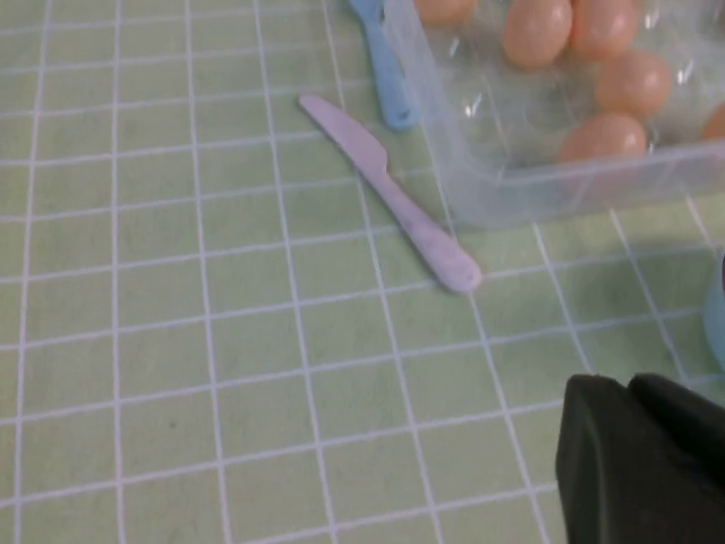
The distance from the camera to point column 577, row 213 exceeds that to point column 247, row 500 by seven centimetres.
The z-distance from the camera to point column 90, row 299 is thirty-seven centimetres.
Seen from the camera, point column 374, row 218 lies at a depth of forty centimetres.
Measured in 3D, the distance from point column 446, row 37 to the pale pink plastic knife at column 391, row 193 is thirteen centimetres.
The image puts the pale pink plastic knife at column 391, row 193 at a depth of forty centimetres.
